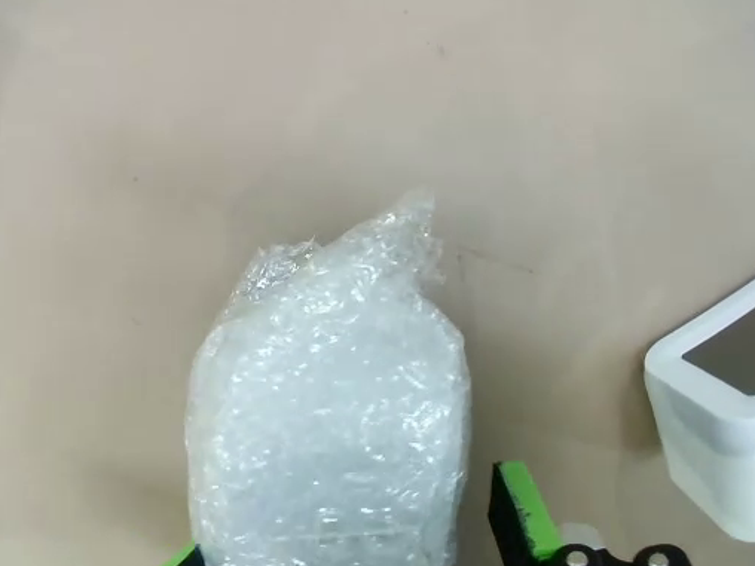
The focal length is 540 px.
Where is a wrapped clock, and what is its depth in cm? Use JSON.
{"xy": [336, 376], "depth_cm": 10.9}
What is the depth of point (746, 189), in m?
0.149
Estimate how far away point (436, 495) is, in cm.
11.0
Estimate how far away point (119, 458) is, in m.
0.185
